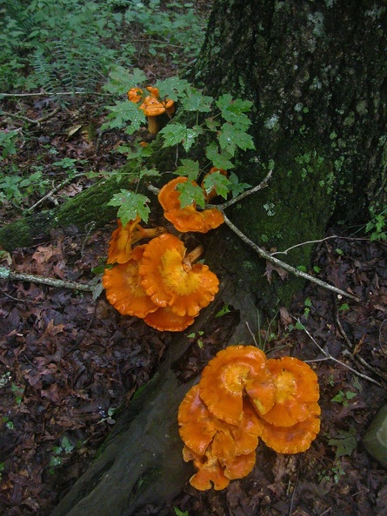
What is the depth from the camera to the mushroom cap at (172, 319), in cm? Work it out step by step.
Edge pixels: (148, 313), (187, 327)
Physical span parallel to the image plane ≈ 10.9 cm
Span in pixels = √((187 − 148)² + (327 − 313)²) = 41 px
Focal length ≈ 510 px
Depth = focal length × physical span ÷ span in pixels = 510 × 10.9 ÷ 41 = 135.6 cm
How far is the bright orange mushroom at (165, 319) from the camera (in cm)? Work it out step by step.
Edge pixels: (148, 313), (187, 328)
Physical span parallel to the image plane ≈ 10.8 cm
Span in pixels = √((187 − 148)² + (328 − 313)²) = 42 px
Depth = focal length × physical span ÷ span in pixels = 510 × 10.8 ÷ 42 = 131.1 cm
